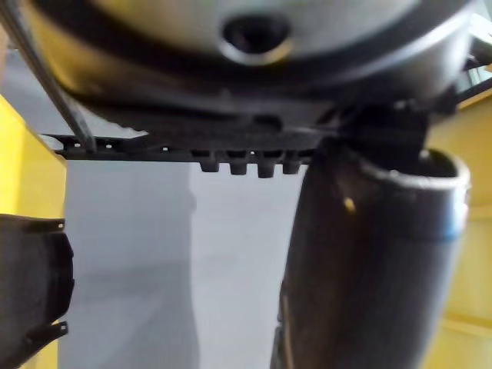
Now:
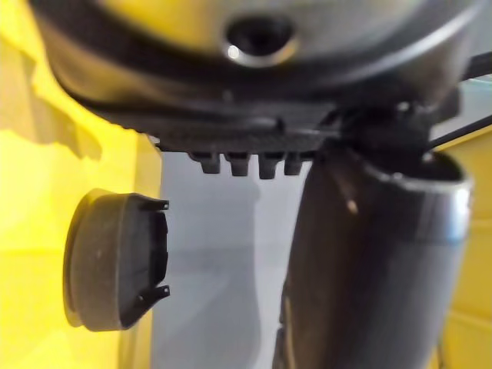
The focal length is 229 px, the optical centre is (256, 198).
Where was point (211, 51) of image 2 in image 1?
moved
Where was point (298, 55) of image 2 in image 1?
moved
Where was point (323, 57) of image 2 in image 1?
moved
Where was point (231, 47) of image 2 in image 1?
moved
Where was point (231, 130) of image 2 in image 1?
on the gripper
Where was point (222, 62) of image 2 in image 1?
moved
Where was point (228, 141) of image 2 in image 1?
on the gripper
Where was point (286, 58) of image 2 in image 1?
moved
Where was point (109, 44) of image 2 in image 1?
on the gripper
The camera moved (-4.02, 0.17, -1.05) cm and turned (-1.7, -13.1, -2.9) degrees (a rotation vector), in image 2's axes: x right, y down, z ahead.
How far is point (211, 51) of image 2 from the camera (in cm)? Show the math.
Match in image 1: it moved, so can't triangulate
Depth by eye ≈ 4.2 cm
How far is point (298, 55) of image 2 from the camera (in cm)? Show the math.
Match in image 1: it moved, so can't triangulate
Depth by eye ≈ 4.2 cm
